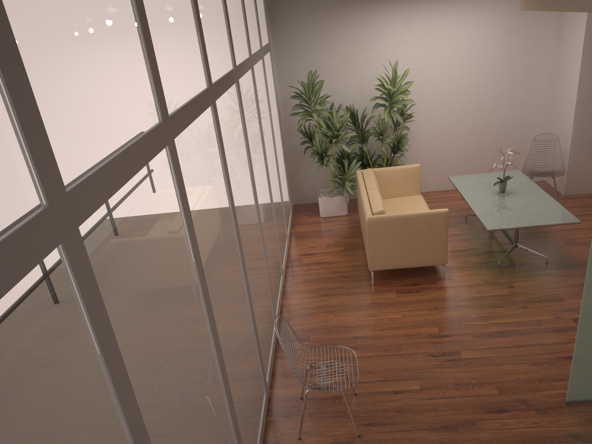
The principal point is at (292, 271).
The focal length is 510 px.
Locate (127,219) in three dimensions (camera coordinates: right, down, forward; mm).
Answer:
(-555, -174, 1719)

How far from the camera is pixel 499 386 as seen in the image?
13.3ft

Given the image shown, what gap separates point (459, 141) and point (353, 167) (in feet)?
5.94

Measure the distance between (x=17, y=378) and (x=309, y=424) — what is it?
10.1ft

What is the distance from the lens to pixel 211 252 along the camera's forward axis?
110 inches

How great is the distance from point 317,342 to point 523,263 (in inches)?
104

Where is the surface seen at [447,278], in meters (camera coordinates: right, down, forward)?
(1.72, 0.08, 5.65)

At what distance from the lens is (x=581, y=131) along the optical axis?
273 inches

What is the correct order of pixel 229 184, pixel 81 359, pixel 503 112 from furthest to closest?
pixel 503 112
pixel 229 184
pixel 81 359

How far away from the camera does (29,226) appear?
3.81ft

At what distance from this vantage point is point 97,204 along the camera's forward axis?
1.50 meters

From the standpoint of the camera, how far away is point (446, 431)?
12.2 feet

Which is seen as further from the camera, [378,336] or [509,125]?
[509,125]

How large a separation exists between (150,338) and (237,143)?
236 centimetres

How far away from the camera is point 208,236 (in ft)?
9.05

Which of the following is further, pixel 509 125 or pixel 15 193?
pixel 509 125

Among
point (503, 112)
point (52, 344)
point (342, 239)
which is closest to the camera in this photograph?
point (52, 344)

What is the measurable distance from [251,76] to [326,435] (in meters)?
3.30

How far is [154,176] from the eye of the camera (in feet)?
6.58

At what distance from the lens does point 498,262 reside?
5714 millimetres

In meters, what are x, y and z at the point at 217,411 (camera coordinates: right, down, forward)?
(-0.39, 0.72, 2.64)

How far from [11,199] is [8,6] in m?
0.45

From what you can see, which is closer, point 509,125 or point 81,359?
point 81,359
